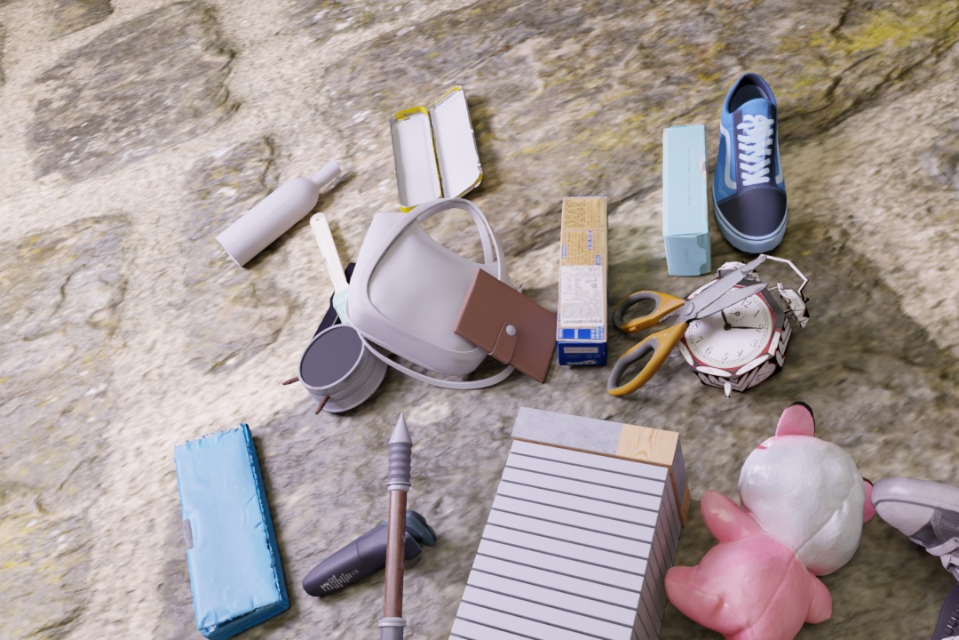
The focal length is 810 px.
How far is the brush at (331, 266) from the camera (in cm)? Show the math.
Edges: (317, 212), (347, 322)
Real span across the view ≈ 14.8 cm
Span in pixels = sqrt((347 - 317)^2 + (322 - 212)^2) = 114 px
Depth = focal length * real span / span in pixels = 810 * 14.8 / 114 = 105.2 cm
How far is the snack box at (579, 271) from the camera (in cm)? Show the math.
Edges: (582, 196), (581, 366)
Real span across the view ≈ 19.5 cm
Span in pixels = sqrt((582 - 581)^2 + (366 - 196)^2) = 170 px
Depth = focal length * real span / span in pixels = 810 * 19.5 / 170 = 92.9 cm
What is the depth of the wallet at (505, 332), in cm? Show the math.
Edges: (465, 300), (553, 353)
Real span across the view ≈ 11.4 cm
Span in pixels = sqrt((553 - 465)^2 + (353 - 300)^2) = 103 px
Depth = focal length * real span / span in pixels = 810 * 11.4 / 103 = 89.7 cm
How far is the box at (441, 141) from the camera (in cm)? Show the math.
Edges: (440, 97), (463, 197)
Real span across the view ≈ 14.4 cm
Span in pixels = sqrt((463 - 440)^2 + (197 - 97)^2) = 103 px
Depth = focal length * real span / span in pixels = 810 * 14.4 / 103 = 113.2 cm
